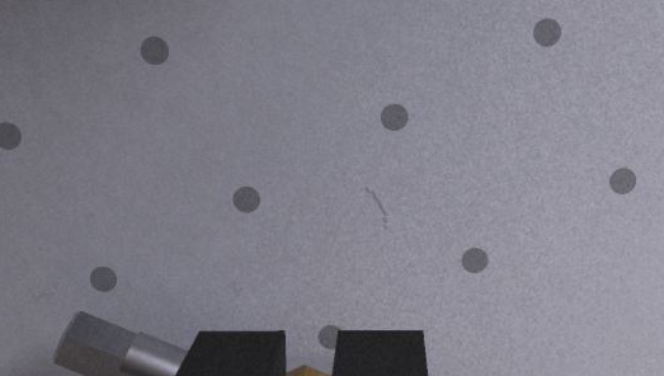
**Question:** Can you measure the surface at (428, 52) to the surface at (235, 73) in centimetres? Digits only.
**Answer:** 3.1

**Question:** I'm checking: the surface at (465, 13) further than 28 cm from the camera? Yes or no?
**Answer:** no

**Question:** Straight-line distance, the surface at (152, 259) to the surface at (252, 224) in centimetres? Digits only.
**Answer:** 1.8

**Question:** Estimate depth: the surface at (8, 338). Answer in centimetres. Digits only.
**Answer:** 14.2

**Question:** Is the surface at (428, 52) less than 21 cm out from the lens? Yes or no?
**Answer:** yes

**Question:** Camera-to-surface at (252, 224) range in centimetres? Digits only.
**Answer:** 13.5

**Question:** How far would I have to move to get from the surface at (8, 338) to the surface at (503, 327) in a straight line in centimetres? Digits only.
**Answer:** 8.4

